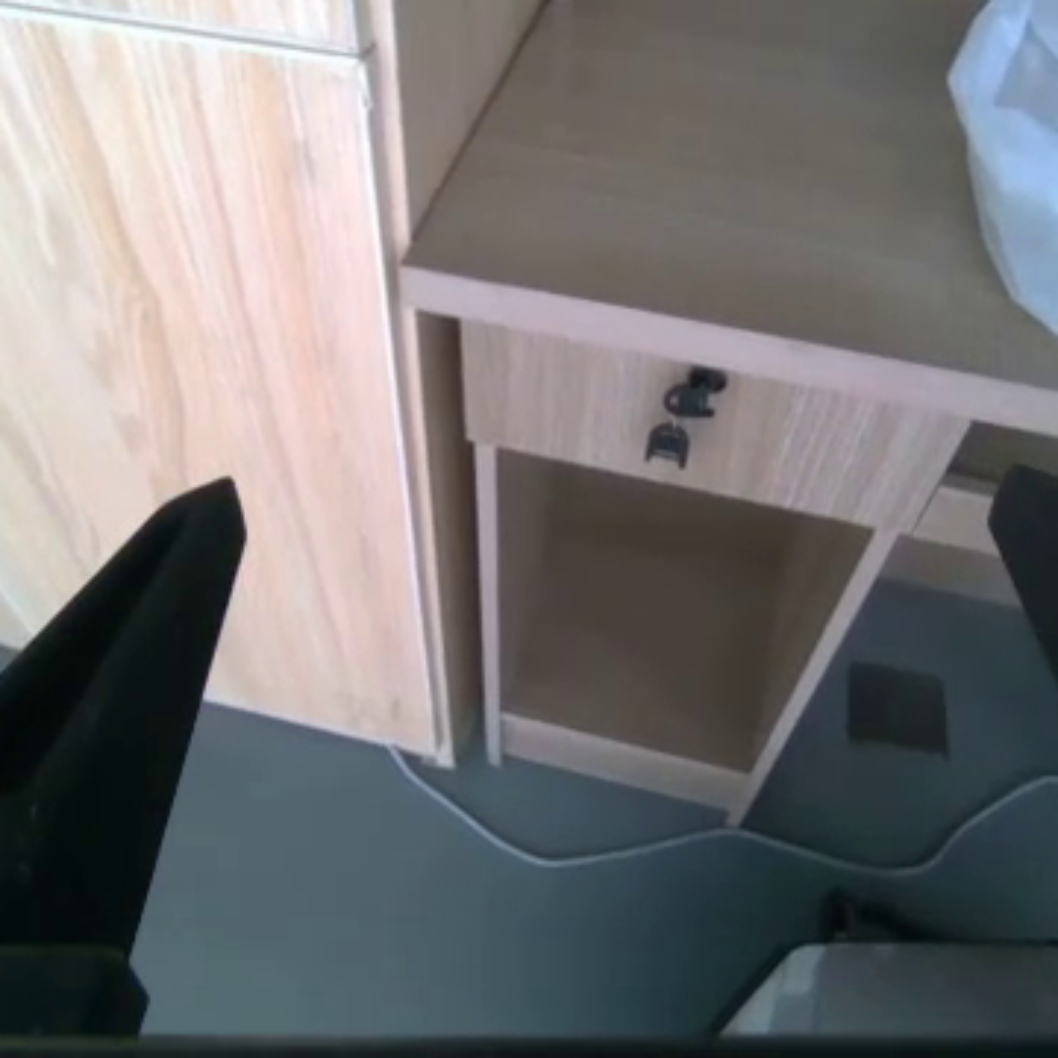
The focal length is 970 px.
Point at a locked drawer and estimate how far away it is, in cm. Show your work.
Pixel: (806, 451)
Edge pixels: (466, 384), (939, 475)
Size in pixels = sqrt((939 - 466)**2 + (475 - 384)**2) = 482 px
True size ~ 29.2 cm
Depth = focal length * true size / size in pixels = 970 * 29.2 / 482 = 58.8 cm
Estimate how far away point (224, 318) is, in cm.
59.5
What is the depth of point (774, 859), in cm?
105.6
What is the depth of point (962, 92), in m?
0.529
